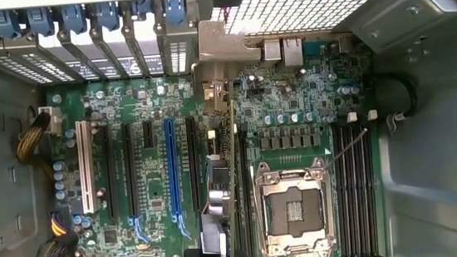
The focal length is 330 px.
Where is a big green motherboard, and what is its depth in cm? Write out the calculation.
Pixel: (296, 114)
Endpoints: (56, 200), (379, 172)
Size in pixels = √((379 - 56)² + (200 - 172)²) = 324 px
Real size ≈ 31.7 cm
Depth = focal length × real size / size in pixels = 330 × 31.7 / 324 = 32.3 cm
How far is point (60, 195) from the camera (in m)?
0.305
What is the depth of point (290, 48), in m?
0.290
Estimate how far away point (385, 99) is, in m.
0.310
